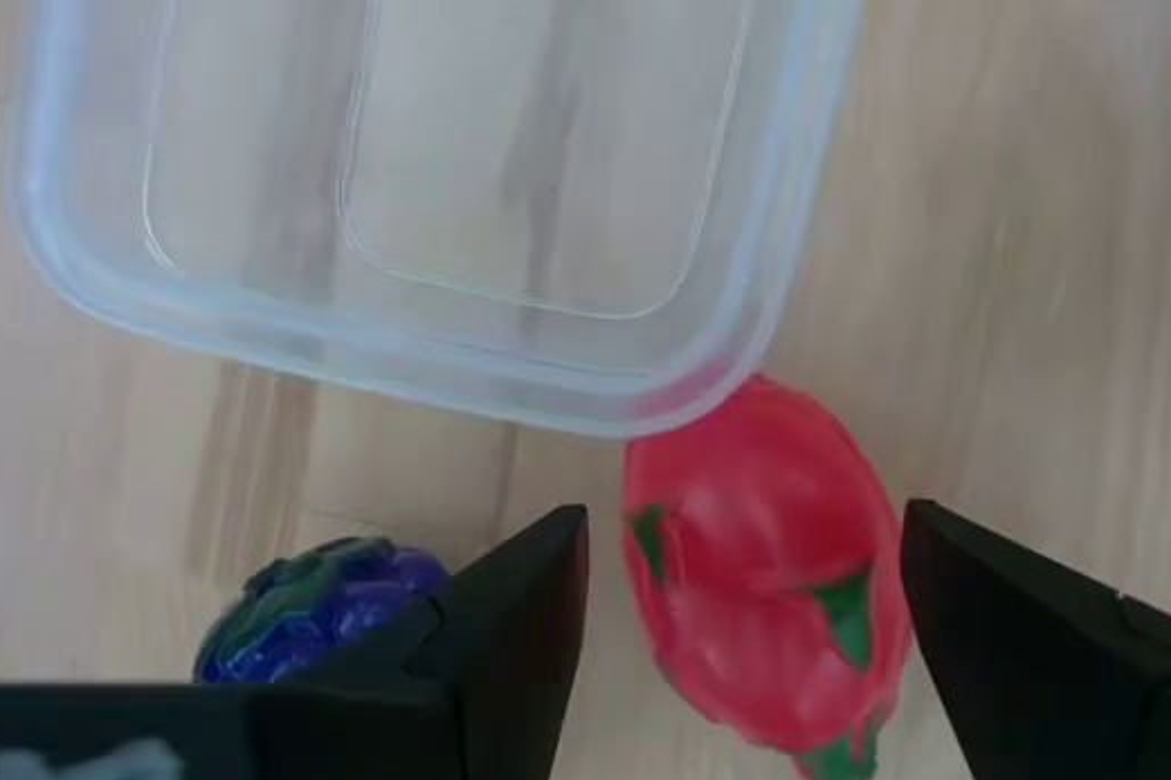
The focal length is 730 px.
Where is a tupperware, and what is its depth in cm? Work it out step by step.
Position in the image: (421, 192)
Opposite edges: (19, 219), (805, 219)
Size in pixels = 805 − 19 = 786 px
True size ≈ 18.6 cm
Distance from the camera = focal length × true size ÷ size in pixels = 730 × 18.6 ÷ 786 = 17.3 cm
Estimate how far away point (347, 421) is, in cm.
16.4
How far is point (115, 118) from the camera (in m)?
0.170
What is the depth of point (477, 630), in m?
0.066
